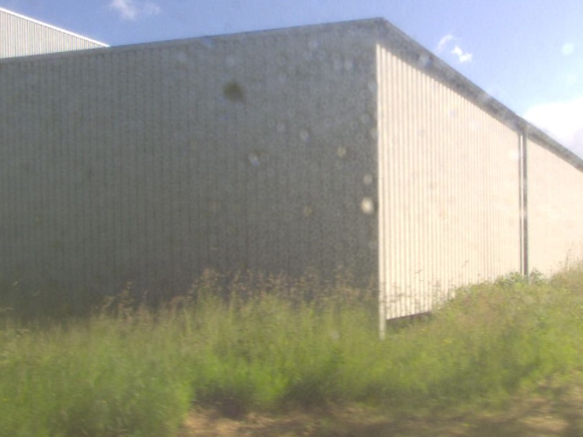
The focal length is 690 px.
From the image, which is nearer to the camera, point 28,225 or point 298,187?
point 298,187

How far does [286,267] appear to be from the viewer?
1003cm

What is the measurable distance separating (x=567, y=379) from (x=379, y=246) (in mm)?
3005

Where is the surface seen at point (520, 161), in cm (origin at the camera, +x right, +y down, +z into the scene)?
(518, -123, 1566)

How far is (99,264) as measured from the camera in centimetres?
1201

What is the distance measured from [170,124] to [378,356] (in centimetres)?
576

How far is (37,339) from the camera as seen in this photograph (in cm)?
712

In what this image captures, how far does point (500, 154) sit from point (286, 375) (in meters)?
9.38

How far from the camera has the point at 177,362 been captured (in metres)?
6.18

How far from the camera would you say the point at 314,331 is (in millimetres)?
7169

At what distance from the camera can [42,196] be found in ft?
42.1

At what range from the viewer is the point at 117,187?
11.8 m

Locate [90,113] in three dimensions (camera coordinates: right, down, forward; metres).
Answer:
(-3.47, -1.73, 12.25)

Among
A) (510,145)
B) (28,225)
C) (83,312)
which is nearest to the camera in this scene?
(83,312)

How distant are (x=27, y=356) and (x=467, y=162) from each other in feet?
28.4

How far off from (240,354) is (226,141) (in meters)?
4.65

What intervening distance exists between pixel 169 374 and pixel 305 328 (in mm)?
1844

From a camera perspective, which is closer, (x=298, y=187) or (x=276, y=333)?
(x=276, y=333)

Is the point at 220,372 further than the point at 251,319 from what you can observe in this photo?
No

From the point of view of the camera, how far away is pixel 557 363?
7.61 meters

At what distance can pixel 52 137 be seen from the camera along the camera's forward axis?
1276 cm

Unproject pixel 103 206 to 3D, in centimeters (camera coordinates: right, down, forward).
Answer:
(-319, -19, 1199)

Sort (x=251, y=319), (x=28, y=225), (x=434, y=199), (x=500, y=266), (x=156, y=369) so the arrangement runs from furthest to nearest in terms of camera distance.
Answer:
1. (x=500, y=266)
2. (x=28, y=225)
3. (x=434, y=199)
4. (x=251, y=319)
5. (x=156, y=369)
